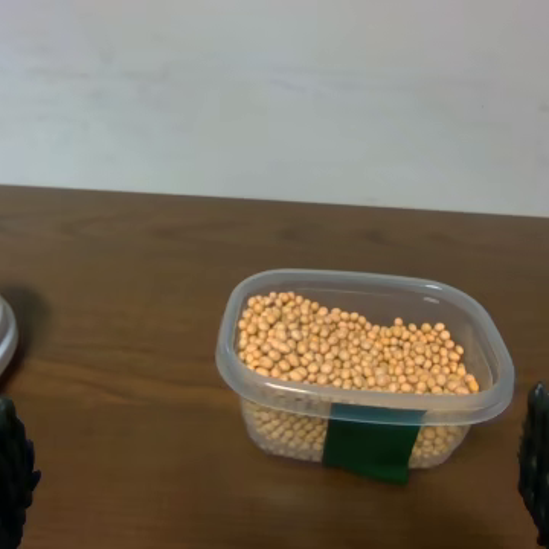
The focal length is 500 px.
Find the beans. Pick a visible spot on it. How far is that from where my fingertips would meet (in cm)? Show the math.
Where the fingertips would meet: at (262, 453), depth ≈ 9.5 cm
Beans: at (353, 349), depth ≈ 29.9 cm
Ahead = object depth − fingertip depth = 29.9 − 9.5 = 20.4 cm
Right of the fingertips ≈ 5.4 cm
Down from the fingertips ≈ 1.2 cm
Total distance = √(ahead² + right² + down²) = √(20.4² + 5.4² + 1.2²) = 21.1 cm
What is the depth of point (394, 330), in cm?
32.4
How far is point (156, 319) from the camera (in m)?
0.40
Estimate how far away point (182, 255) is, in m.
0.49
